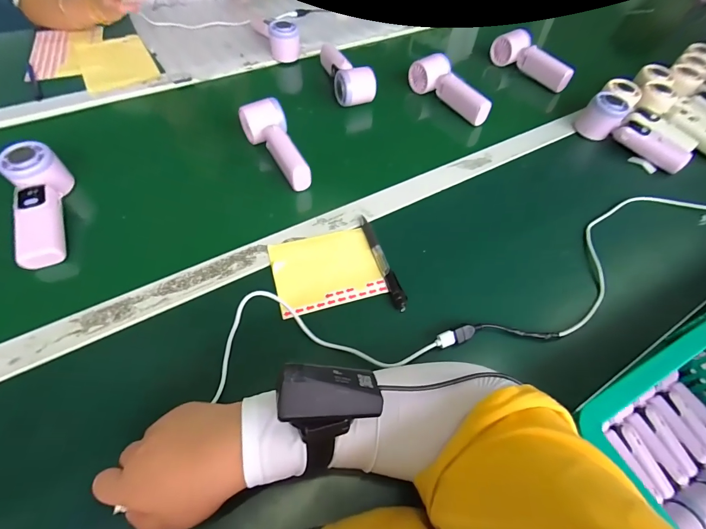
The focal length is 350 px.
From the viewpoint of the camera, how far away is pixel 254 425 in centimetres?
23.5

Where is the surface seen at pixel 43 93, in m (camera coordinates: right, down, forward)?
(-0.527, -0.292, 0.593)

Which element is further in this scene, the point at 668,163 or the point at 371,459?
the point at 668,163

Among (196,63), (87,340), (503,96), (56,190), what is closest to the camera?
(87,340)

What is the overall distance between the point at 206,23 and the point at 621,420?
1115 mm

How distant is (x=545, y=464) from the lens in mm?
182

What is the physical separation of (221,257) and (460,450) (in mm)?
326

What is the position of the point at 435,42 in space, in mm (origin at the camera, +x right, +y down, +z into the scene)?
(227, -608, 950)

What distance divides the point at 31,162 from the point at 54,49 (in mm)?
455

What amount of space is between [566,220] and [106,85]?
2.582 ft

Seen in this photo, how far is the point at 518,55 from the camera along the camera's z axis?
69.9cm

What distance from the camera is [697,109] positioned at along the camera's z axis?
23.90 inches

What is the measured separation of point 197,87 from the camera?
25.61 inches

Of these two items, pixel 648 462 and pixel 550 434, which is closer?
pixel 550 434

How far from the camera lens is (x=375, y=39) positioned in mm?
761

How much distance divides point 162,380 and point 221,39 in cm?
69.3

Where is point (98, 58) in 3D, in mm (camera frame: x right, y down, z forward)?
(-478, -387, 653)

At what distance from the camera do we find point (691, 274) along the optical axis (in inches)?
19.32

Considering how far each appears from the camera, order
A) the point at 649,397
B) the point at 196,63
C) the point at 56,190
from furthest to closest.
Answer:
the point at 196,63 > the point at 649,397 > the point at 56,190

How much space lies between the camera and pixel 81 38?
0.70 meters

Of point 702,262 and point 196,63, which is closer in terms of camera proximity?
point 702,262

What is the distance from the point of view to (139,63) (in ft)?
2.14

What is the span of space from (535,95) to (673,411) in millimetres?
628
